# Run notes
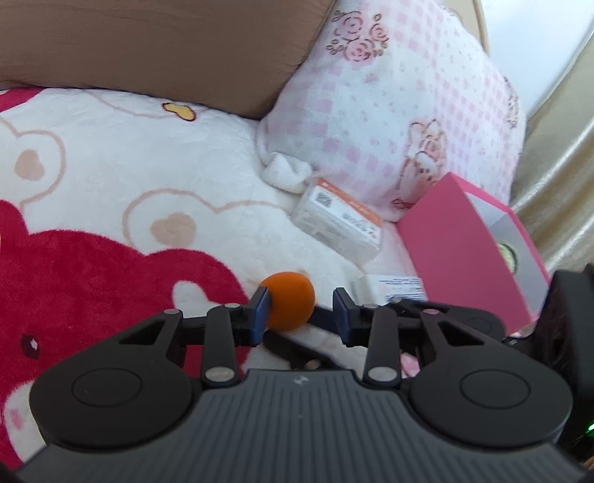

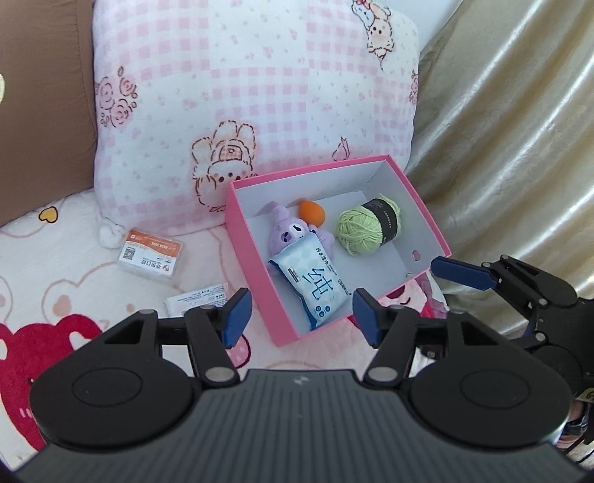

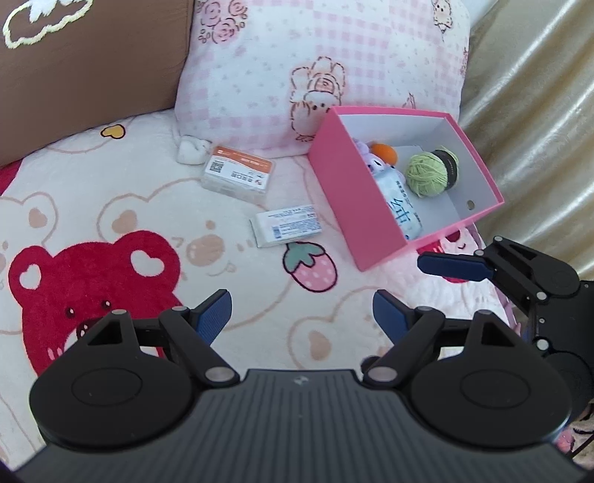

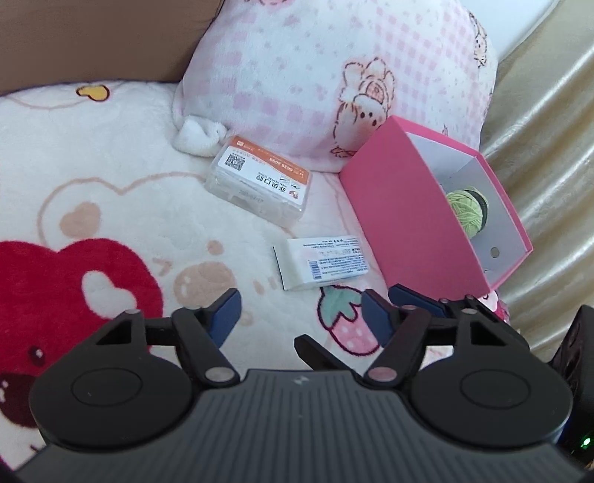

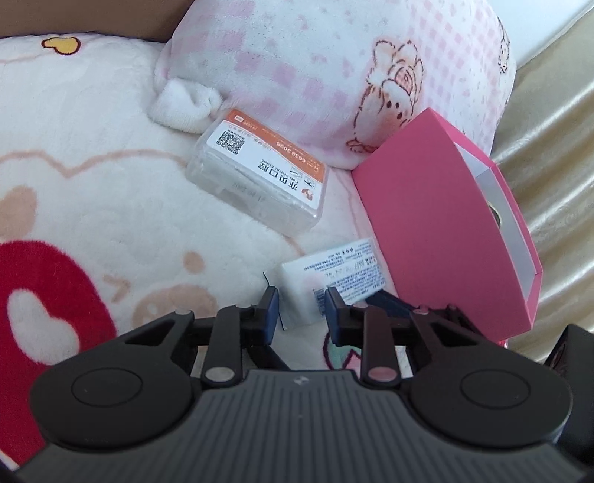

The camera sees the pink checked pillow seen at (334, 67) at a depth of 7.4 inches.
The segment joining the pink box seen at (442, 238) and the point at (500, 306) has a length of 2.9 inches.
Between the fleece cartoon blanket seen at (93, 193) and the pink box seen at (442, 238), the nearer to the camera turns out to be the fleece cartoon blanket.
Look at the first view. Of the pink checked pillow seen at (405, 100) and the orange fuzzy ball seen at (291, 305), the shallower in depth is the orange fuzzy ball.
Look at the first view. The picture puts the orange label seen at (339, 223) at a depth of 9.8 inches.
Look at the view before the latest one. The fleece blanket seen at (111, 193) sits 7.0 inches from the camera.
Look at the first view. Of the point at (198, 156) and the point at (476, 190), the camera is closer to the point at (198, 156).
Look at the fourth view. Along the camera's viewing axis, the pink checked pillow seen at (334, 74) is 10.2 inches out.
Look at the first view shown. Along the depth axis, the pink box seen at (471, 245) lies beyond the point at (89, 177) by 3.9 inches.
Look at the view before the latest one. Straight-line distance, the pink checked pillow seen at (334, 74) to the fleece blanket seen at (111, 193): 9.5 inches.
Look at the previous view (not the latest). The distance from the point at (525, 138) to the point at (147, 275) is 36.2 inches.
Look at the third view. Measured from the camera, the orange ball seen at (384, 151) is 17.5 inches away.
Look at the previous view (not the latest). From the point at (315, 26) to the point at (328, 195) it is 7.4 inches.
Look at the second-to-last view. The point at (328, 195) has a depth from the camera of 12.2 inches.
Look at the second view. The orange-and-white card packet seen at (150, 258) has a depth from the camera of 12.8 inches.
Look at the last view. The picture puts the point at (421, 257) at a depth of 8.6 inches.
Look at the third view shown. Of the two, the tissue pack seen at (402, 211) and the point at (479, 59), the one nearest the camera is the tissue pack seen at (402, 211).
